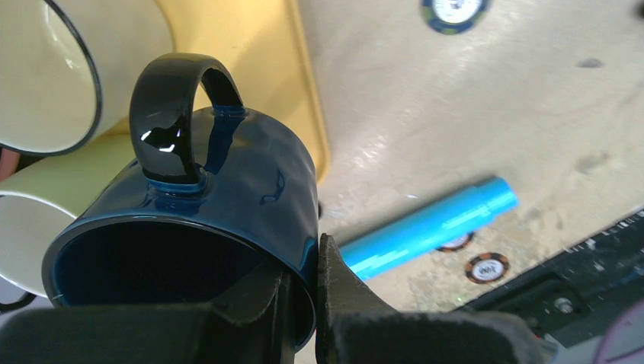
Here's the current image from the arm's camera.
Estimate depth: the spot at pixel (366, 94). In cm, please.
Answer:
~23 cm
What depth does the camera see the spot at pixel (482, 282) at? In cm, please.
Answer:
~31 cm
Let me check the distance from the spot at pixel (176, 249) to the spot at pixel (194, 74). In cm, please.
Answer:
~10 cm
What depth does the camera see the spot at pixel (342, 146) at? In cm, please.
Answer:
~25 cm
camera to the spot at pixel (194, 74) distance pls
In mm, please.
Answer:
~87 mm
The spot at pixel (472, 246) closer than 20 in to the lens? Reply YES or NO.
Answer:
YES
